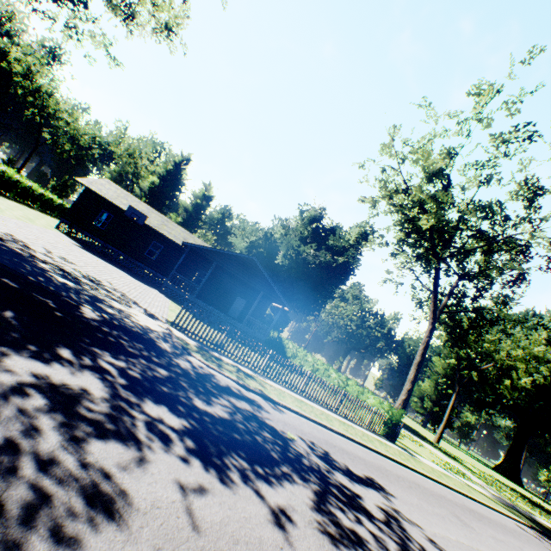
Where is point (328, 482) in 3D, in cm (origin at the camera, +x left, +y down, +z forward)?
(-117, 459, 611)

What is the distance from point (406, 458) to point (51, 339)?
1588 centimetres

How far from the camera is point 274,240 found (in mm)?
43781

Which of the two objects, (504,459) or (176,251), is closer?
(176,251)

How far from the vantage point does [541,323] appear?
54.8 meters

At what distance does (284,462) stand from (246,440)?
0.93m

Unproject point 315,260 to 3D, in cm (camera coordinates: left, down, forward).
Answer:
(-558, -210, 3838)

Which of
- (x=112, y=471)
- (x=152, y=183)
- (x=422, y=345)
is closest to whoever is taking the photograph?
(x=112, y=471)

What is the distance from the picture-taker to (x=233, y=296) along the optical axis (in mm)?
29375

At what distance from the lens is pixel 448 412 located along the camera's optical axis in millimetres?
38719

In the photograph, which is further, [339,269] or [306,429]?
[339,269]

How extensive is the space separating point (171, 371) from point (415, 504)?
807 cm

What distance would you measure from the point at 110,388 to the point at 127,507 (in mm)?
2355

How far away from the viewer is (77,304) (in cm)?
792

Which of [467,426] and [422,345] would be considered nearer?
[422,345]

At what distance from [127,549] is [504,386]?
4829cm

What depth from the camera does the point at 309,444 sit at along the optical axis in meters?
7.83

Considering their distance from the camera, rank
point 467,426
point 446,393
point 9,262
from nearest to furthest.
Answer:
point 9,262 → point 446,393 → point 467,426

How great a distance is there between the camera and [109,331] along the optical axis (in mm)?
7254

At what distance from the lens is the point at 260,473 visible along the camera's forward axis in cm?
486

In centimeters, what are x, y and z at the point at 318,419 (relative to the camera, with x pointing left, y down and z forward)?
(-168, 568, 1085)

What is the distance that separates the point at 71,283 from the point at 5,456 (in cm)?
831

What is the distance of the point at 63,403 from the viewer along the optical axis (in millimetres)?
3730
